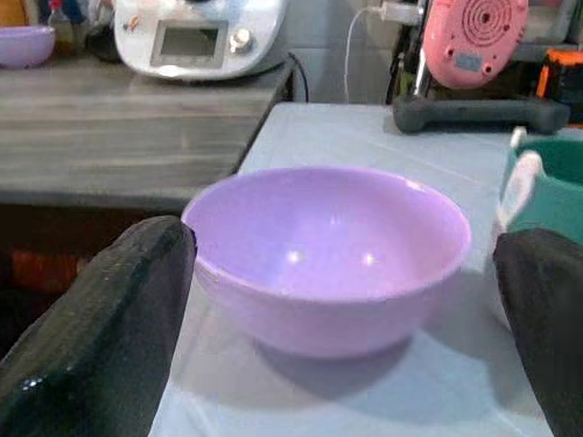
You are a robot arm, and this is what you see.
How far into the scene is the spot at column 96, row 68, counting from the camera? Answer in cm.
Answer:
92.2
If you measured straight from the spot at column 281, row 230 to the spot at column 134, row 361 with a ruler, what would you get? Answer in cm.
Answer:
22.8
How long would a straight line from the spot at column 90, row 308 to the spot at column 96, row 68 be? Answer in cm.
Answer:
97.5
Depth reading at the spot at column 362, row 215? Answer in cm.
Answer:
30.5
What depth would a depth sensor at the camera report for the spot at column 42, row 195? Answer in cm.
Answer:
44.0
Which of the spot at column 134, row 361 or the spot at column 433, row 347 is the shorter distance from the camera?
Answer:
spot at column 134, row 361
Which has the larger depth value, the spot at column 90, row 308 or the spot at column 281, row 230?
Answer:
spot at column 281, row 230
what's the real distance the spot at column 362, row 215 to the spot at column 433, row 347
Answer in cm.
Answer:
9.2
